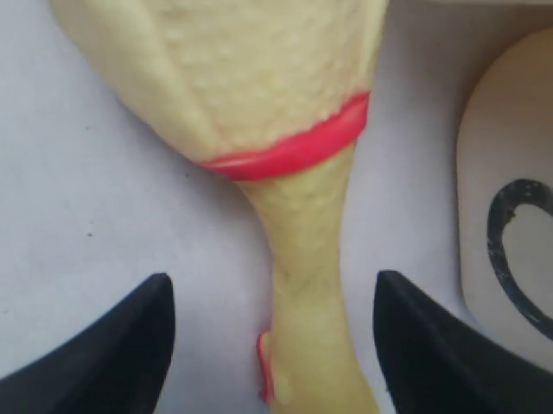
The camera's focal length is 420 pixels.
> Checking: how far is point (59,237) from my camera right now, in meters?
0.138 meters
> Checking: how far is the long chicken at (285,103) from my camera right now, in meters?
0.094 meters
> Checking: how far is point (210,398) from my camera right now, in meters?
0.182 meters
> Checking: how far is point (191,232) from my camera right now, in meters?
0.155 meters
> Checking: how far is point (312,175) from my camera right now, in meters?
0.105 meters
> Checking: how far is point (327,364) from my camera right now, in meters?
0.143 meters
